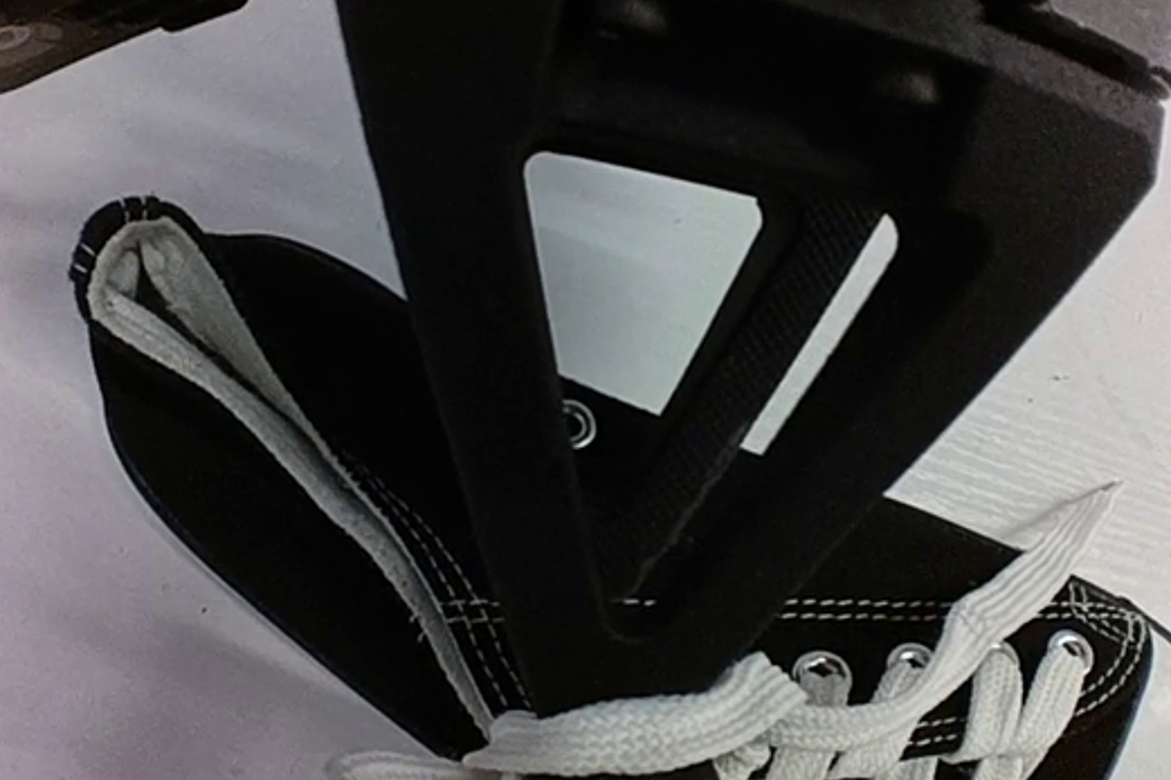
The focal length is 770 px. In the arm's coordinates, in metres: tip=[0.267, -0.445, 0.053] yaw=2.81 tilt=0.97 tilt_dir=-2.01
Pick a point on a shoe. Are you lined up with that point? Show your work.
Shoe: pixel (951, 700)
Spot straight below the gripper: (598, 698)
Error right in the image ≈ 0.051 m
Error up in the image ≈ -0.004 m
Image right, in the arm's axes = (cos(yaw), sin(yaw)) = (cos(2.81), sin(2.81)) = (-0.946, 0.326)
Image up, in the arm's axes = (-sin(yaw), cos(yaw)) = (-0.326, -0.946)
Move = error right × image right + error up × image up = 0.051 × (-0.946, 0.326) + (-0.004) × (-0.326, -0.946) = (-0.047, 0.020) m
Goal = tip + move = (0.267, -0.445) + (-0.047, 0.020) = (0.220, -0.425) m
Distance to move = √((-0.047)² + 0.020²) = 0.051 m
Lined up (within 0.02 m)? 0.051 ≥ 0.02, so no
